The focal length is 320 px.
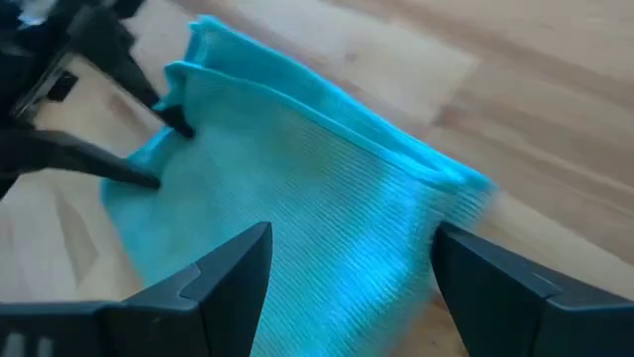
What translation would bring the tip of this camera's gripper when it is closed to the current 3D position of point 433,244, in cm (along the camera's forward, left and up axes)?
(-0.7, -2.5, -0.2)

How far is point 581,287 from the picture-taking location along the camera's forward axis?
63mm

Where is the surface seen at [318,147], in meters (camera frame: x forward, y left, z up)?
(0.156, 0.002, 0.016)

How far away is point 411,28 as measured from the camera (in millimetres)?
154

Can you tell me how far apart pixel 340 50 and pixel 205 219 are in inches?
4.80

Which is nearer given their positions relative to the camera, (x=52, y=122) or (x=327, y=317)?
(x=327, y=317)

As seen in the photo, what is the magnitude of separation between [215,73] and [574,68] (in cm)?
17.3

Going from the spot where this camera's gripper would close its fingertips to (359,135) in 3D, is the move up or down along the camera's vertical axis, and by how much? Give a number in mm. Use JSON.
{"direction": "up", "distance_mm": 38}

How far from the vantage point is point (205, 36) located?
0.614 ft

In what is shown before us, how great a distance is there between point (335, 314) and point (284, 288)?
29 millimetres

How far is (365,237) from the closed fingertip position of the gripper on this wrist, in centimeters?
2.6

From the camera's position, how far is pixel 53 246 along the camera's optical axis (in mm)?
272

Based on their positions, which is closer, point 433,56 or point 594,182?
point 594,182

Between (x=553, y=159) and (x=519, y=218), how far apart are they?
2.4cm

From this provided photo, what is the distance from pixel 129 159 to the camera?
227 mm

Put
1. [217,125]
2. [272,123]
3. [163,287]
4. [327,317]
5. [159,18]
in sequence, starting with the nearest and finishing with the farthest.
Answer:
[163,287] < [327,317] < [272,123] < [217,125] < [159,18]

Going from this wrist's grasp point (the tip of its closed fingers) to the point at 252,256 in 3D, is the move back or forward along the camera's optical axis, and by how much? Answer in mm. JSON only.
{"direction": "back", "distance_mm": 25}

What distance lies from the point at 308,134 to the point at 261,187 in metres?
0.039

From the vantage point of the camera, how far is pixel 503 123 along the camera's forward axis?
0.125 metres

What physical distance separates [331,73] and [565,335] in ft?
0.487

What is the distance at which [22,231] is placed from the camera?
0.307 metres

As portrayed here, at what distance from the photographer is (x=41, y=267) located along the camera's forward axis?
0.897ft

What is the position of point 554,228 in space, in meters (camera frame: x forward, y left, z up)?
(0.109, -0.080, -0.017)

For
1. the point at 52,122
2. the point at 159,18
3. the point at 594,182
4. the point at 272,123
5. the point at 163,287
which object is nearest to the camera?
the point at 163,287

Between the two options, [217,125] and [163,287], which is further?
[217,125]

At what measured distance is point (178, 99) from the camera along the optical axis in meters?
0.200

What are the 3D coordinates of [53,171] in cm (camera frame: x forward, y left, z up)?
(30.7, 25.9, 0.8)
